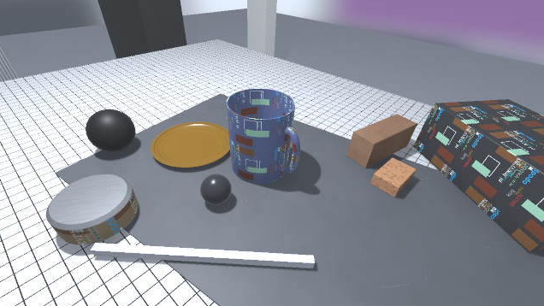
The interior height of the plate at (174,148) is 0.008 m.
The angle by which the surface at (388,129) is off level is 0 degrees.
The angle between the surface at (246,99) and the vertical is 0 degrees.
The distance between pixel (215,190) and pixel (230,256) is 0.082 m.
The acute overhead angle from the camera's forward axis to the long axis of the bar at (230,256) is 90 degrees.
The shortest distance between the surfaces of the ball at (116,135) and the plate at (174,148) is 0.027 m.
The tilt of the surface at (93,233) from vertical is 0 degrees.
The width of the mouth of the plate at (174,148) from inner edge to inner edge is 0.125 m.
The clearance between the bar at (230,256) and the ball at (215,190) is 0.061 m.
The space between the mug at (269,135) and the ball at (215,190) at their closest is 0.029 m.
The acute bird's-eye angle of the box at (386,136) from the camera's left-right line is 35 degrees.
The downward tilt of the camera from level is 37 degrees.
